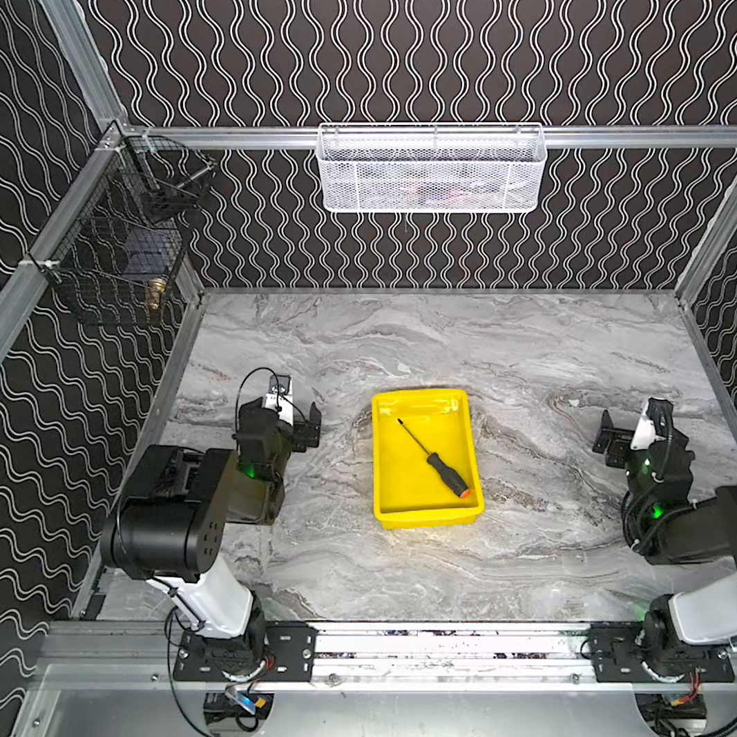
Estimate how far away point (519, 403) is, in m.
1.04
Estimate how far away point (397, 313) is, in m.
1.19
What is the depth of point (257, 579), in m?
0.83
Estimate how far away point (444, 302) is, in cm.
121.8
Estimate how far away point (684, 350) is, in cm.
112.1
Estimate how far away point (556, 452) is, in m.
0.97
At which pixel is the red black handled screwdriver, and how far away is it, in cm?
(446, 474), 91.8 cm
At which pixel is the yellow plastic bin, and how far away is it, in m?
(425, 465), 0.944 m
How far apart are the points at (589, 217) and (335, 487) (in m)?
0.77
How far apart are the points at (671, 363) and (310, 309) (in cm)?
80.7
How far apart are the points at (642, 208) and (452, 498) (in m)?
0.73
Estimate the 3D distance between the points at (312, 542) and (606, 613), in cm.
48.4
